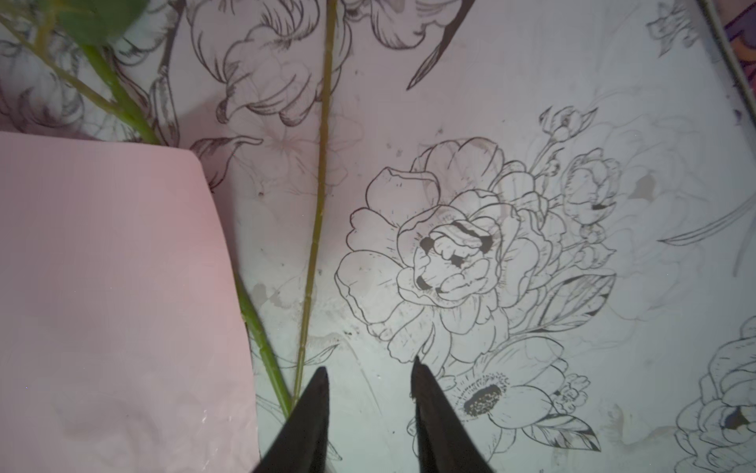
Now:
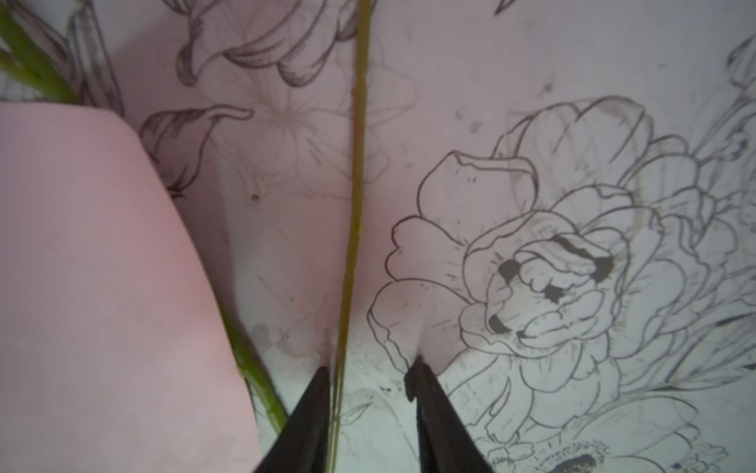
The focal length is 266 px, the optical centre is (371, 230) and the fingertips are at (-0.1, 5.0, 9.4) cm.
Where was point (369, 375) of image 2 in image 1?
[335, 322]
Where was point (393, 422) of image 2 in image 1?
[354, 360]
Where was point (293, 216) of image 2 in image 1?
[285, 206]
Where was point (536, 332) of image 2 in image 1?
[449, 288]
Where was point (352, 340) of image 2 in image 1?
[324, 295]
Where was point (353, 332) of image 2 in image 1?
[324, 289]
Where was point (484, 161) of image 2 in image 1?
[406, 173]
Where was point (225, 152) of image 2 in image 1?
[243, 164]
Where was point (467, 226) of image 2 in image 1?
[398, 215]
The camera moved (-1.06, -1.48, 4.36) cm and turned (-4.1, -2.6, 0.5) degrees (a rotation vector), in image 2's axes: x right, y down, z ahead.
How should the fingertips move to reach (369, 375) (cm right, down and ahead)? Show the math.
Same point in image 1: (335, 322)
Lens distortion: small
Corrected for the turn = (335, 322) rotated by (4.1, 2.6, -0.5) degrees = (349, 301)
Disparity in y = 301 − 375 = -74 px
Pixels from centre = 301 − 230 = 71 px
Depth = (focal length × move down − pixels from centre × move ahead) / disparity = (266 × (-1.48) − 71 × 4.36) / (-74) = (-393.68 − 309.56) / (-74) = -703.24 / (-74) = 9.5 cm
Right of the camera ≈ -0.1 cm
Down from the camera ≈ 4.9 cm
Offset = (right, down, depth) − fingertips = (-0.1, 4.9, 9.5) − (-0.1, 5.0, 9.4) = (0.0, -0.1, 0.1) cm
Between the fingers? yes
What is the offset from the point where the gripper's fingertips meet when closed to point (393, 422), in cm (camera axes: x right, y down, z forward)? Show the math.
Same point in image 1: (354, 360)
Lens distortion: small
Corrected for the turn = (354, 360) rotated by (4.1, 2.6, -0.5) degrees = (367, 337)
Disparity in y = 337 − 422 = -85 px
Pixels from centre = 337 − 230 = 107 px
Depth = (focal length × move down − pixels from centre × move ahead) / disparity = (266 × (-1.48) − 107 × 4.36) / (-85) = (-393.68 − 466.52) / (-85) = -860.2 / (-85) = 10.1 cm
Right of the camera ≈ 0.8 cm
Down from the camera ≈ 6.8 cm
Offset = (right, down, depth) − fingertips = (0.8, 6.8, 10.1) − (-0.1, 5.0, 9.4) = (0.9, 1.8, 0.7) cm
Between the fingers? no
